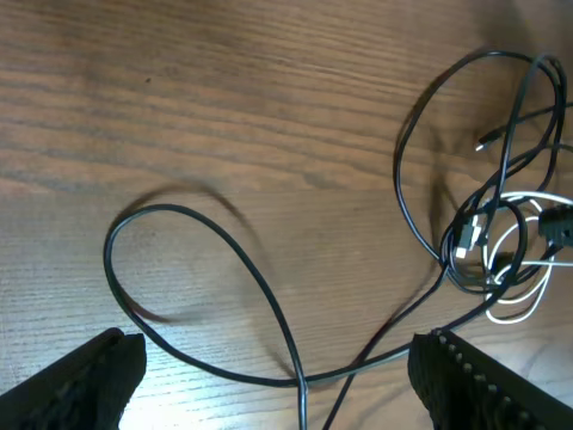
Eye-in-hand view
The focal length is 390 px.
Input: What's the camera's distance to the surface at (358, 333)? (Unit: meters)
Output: Estimated at 0.334 m.
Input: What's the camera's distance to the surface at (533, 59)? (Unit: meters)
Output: Estimated at 0.397 m.
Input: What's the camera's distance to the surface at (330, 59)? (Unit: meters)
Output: Estimated at 0.300 m.
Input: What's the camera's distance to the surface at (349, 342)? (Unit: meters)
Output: Estimated at 0.330 m.
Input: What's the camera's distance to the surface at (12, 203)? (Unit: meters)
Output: Estimated at 0.221 m.
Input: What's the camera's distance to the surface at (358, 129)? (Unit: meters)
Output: Estimated at 0.316 m.
